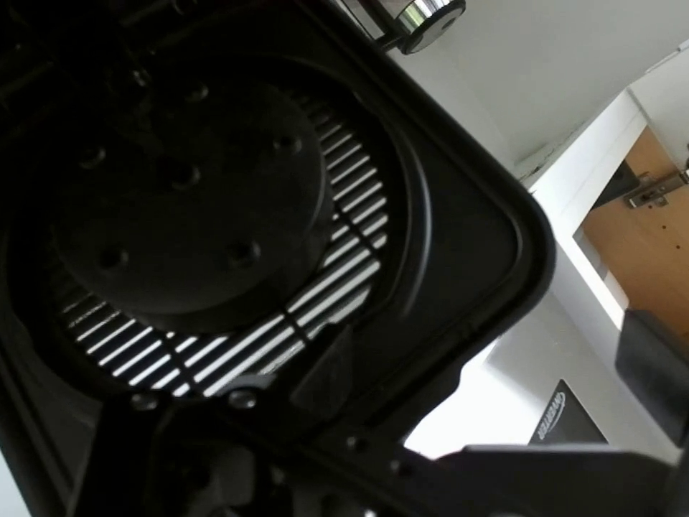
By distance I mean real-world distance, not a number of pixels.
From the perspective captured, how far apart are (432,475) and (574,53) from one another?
107.3 cm

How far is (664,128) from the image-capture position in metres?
0.565

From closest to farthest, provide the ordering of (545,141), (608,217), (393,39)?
(608,217) → (393,39) → (545,141)

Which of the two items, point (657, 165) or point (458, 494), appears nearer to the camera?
point (458, 494)

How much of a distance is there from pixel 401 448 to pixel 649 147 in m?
0.620

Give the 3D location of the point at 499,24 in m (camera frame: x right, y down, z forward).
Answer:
(0.305, -0.462, 1.022)

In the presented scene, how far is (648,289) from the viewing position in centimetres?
66.1

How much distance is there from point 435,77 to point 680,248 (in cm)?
60.8

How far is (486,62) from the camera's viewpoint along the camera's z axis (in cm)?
107.2

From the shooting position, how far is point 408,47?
0.878 m

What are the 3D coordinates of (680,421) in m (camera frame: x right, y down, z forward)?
(0.081, 0.039, 0.123)

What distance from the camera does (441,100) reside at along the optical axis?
1038 mm

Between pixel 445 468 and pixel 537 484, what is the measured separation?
0.018m

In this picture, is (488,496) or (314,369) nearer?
(488,496)

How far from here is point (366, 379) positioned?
0.554 feet

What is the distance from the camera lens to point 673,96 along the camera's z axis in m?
0.546

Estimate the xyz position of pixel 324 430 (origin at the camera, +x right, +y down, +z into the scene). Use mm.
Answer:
(-4, 31, 95)

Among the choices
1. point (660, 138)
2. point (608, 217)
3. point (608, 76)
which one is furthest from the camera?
point (608, 76)

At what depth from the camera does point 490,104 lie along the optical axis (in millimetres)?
1108

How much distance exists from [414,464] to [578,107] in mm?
1090

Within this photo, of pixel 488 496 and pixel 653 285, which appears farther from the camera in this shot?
pixel 653 285

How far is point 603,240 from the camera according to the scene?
660 mm

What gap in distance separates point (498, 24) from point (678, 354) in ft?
3.427
